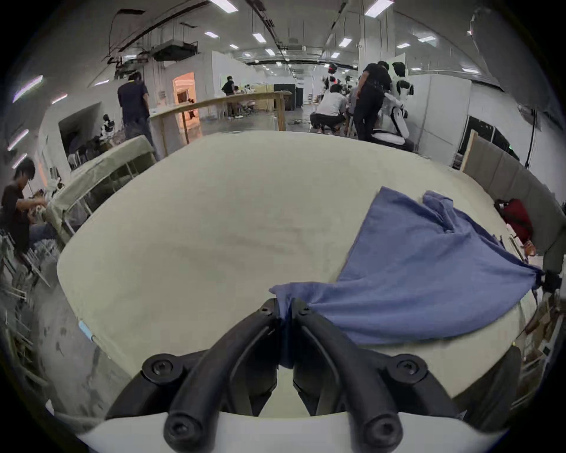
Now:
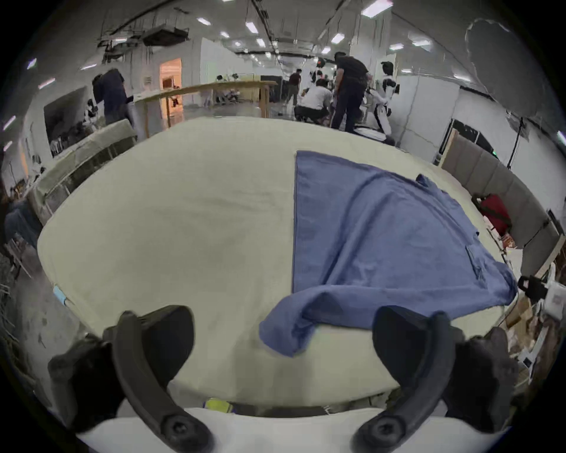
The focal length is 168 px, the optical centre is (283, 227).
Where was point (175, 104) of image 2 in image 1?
[191, 117]
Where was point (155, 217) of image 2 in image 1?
[183, 259]
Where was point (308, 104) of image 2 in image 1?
[324, 111]
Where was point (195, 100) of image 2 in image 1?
[211, 112]
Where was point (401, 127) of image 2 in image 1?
[418, 129]
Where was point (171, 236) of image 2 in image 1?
[203, 283]
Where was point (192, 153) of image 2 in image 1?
[214, 179]
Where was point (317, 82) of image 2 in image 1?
[331, 88]
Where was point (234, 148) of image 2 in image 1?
[257, 172]
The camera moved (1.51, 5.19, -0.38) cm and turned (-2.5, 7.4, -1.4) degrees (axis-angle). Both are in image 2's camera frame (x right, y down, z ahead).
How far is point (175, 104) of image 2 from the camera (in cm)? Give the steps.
In image 1: (191, 117)
Lens distortion: too large to triangulate
Estimated depth ≈ 489.9 cm
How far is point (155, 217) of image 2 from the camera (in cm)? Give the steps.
In image 1: (183, 259)
Lens distortion: too large to triangulate
Estimated depth ≈ 21.8 cm
